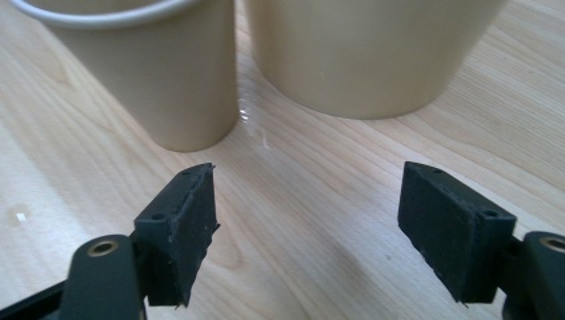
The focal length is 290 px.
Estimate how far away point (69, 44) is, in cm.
8.5
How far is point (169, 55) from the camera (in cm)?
9.4
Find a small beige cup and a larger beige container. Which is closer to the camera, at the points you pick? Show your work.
Small beige cup: at (153, 46), depth: about 8.8 cm
Larger beige container: at (361, 56), depth: about 12.7 cm
Comparison: 8.8 < 12.7
Closer: small beige cup
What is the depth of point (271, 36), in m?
0.147
